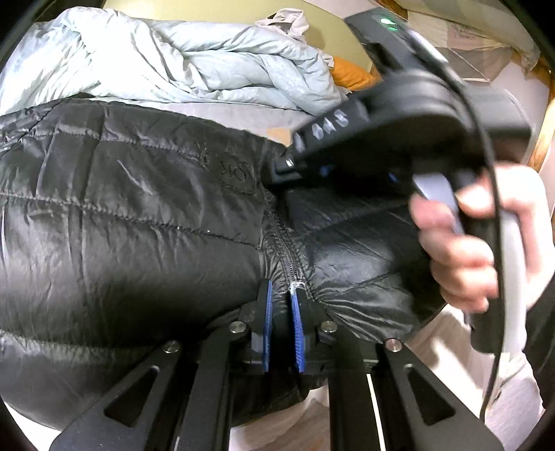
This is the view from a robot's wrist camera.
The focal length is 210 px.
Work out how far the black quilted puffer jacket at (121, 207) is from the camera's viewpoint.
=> 7.9 centimeters.
